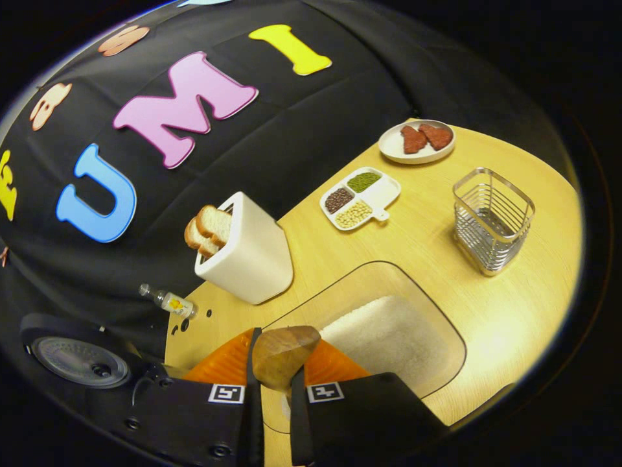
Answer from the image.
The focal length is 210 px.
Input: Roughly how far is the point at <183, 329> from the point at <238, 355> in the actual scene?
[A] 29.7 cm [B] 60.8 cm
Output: B
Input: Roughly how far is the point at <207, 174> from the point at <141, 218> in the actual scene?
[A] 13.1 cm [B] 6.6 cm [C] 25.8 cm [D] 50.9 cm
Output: C
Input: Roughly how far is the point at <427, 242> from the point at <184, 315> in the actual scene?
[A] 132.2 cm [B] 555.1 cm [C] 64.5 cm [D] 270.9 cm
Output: C
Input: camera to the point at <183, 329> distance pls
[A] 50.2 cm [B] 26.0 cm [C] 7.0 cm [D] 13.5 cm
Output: A
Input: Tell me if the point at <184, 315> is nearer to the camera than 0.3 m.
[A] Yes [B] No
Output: B
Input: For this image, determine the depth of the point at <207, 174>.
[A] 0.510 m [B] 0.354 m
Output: A
